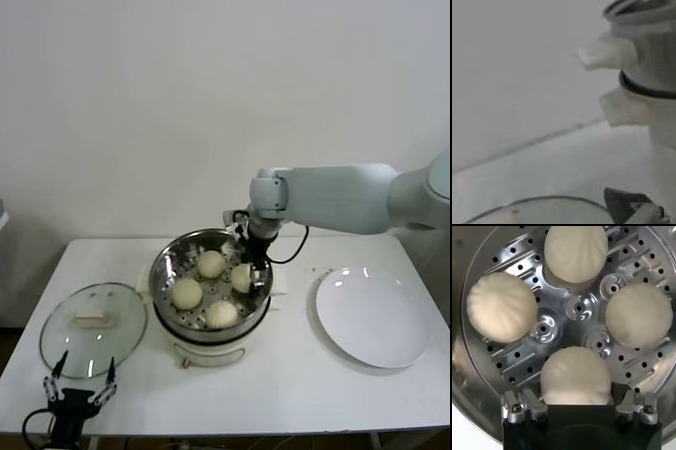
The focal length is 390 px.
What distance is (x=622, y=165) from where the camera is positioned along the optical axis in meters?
0.563

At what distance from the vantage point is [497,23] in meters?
0.686

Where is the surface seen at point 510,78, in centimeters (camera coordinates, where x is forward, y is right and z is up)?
(71.9, -10.0, 6.1)

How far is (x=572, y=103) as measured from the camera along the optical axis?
744 millimetres

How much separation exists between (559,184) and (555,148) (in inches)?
5.19

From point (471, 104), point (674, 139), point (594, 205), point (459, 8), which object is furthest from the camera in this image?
point (471, 104)

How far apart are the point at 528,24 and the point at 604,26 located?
0.439 ft

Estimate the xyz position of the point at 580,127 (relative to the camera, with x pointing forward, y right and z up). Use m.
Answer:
(0.755, 0.029, -0.029)

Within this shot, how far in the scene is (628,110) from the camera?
378mm

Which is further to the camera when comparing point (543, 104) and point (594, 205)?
point (543, 104)

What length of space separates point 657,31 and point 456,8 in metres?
0.459

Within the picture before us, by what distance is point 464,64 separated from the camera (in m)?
0.701

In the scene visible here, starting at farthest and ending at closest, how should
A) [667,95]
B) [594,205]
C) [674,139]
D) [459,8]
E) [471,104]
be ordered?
[471,104]
[459,8]
[594,205]
[674,139]
[667,95]

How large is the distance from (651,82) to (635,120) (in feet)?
0.142

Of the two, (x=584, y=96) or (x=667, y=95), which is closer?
(x=667, y=95)

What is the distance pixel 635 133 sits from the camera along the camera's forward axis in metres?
0.646

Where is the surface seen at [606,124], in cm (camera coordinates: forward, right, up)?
(71.7, 7.3, -2.3)

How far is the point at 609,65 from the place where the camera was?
35.2 cm

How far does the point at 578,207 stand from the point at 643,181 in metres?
0.087

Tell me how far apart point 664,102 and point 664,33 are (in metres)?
0.058

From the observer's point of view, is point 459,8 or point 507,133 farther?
point 507,133

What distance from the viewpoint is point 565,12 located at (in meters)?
0.693

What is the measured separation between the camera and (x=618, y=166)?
1.847 ft
